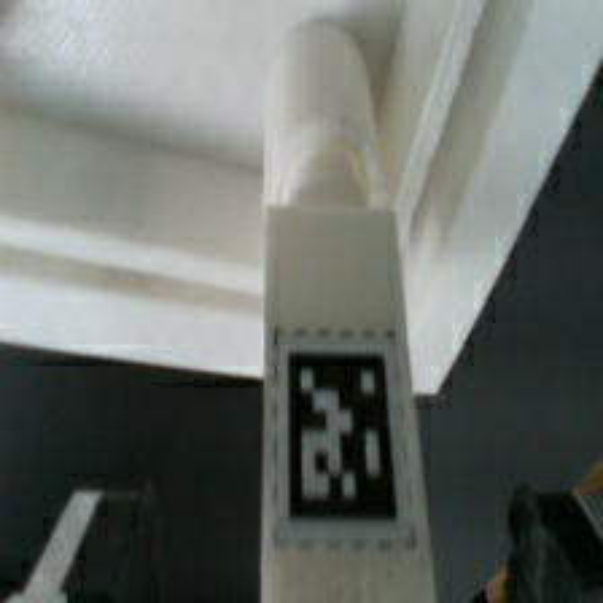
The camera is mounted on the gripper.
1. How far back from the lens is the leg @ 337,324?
9.0 centimeters.
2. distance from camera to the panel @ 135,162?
13.8 centimeters.
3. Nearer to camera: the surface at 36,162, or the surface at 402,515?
The surface at 402,515.
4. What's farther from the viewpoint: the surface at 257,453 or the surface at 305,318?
The surface at 257,453.
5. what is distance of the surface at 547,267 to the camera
17.7 centimeters.
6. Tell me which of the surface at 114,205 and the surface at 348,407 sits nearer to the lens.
The surface at 348,407.
